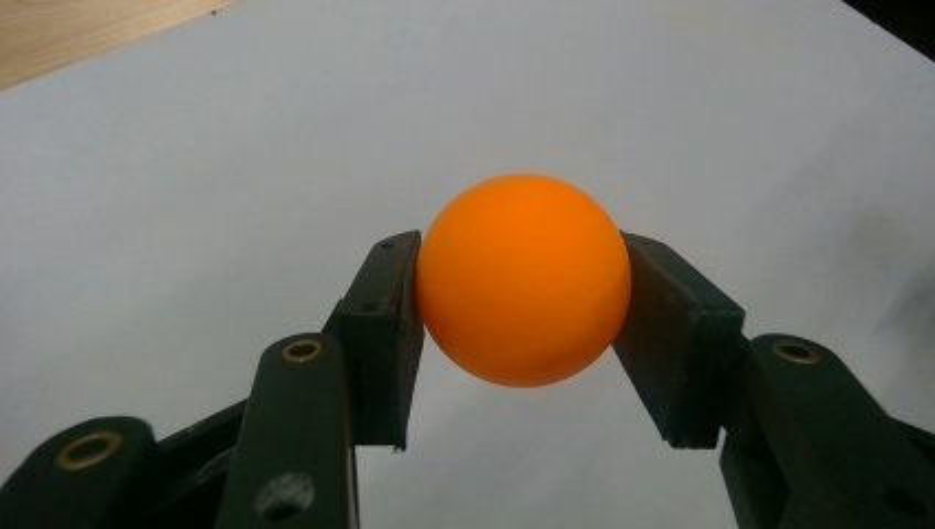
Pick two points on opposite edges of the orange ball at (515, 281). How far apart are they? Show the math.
Physical size ≈ 4.0 cm
Edge pixels: (415, 281), (629, 281)
Apparent size = 629 − 415 = 214 px
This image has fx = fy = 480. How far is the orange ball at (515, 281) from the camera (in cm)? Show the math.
Distance from the camera = focal length × physical size / apparent size = 480 × 4.0 / 214 = 9.0 cm
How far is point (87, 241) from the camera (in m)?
0.202
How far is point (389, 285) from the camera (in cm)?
8.3
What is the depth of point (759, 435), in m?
0.067
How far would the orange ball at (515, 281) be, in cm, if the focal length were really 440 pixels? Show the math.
Distance from the camera = focal length × physical size / apparent size = 440 × 4.0 / 214 = 8.2 cm
